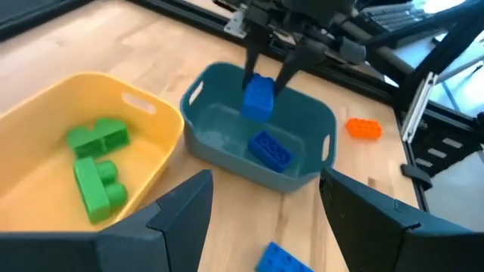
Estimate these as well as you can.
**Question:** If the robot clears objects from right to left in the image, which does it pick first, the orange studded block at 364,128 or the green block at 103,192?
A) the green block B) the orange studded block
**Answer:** B

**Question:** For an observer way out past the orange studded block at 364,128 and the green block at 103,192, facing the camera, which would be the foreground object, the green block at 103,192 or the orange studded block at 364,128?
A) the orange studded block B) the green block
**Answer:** A

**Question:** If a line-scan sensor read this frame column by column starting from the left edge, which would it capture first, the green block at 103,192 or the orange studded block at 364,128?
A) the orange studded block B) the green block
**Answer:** B

